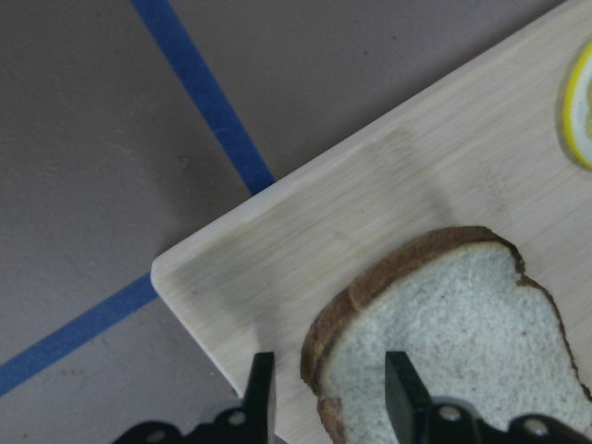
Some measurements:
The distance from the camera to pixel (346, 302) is 6.1 in.
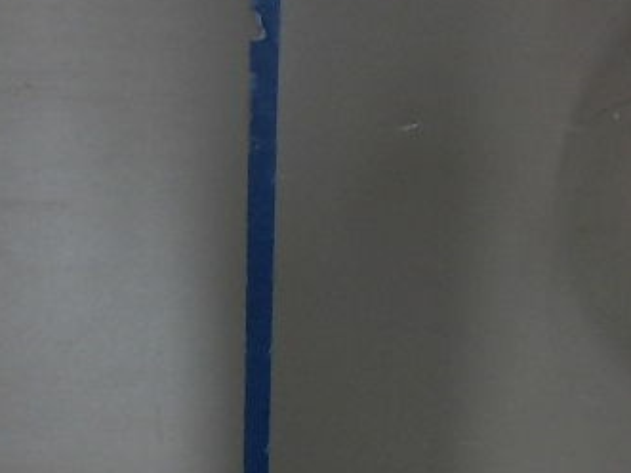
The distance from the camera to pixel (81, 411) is 13.3 in.
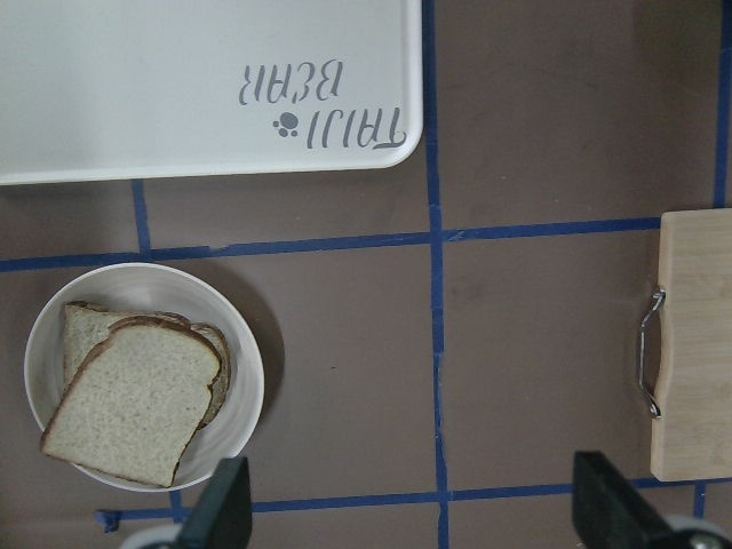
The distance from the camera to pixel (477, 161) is 17.2 in.
